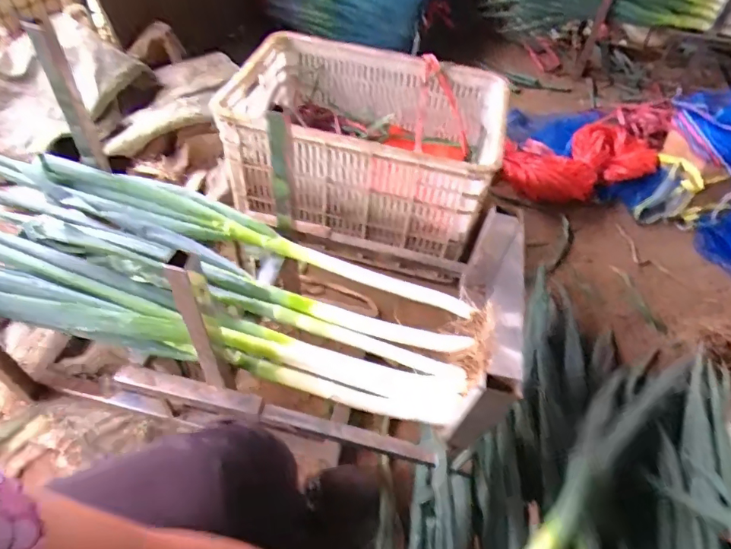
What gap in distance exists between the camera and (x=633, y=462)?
671 mm

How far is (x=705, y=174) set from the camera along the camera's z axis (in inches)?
42.08

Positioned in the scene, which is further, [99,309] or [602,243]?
[602,243]

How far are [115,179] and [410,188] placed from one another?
501 millimetres

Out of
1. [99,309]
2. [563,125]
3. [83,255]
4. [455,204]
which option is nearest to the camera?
[99,309]

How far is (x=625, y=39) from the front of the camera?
167.1 cm

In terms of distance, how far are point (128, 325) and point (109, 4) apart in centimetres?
118.9

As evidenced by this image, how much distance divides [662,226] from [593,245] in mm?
199

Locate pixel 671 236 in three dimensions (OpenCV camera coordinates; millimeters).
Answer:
(717, -88, 1124)

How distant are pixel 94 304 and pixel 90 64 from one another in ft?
2.578

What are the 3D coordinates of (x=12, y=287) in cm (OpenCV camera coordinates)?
(-45.1, 1.6, 61.3)

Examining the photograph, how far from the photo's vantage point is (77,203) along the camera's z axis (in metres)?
0.790

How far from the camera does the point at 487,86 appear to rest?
3.164ft

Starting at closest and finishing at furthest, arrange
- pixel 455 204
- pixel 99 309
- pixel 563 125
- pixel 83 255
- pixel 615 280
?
pixel 99 309, pixel 83 255, pixel 455 204, pixel 615 280, pixel 563 125

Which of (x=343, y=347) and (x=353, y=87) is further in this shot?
(x=353, y=87)

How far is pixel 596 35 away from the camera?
63.91 inches

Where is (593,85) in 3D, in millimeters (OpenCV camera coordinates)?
(729, -603, 1530)

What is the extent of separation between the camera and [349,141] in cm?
81.3

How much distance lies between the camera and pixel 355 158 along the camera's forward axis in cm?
83.5

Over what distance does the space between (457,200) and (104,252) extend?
56.7 centimetres

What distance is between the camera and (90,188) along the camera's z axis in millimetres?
809

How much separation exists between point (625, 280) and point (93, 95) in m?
1.308

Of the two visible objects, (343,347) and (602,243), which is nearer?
(343,347)
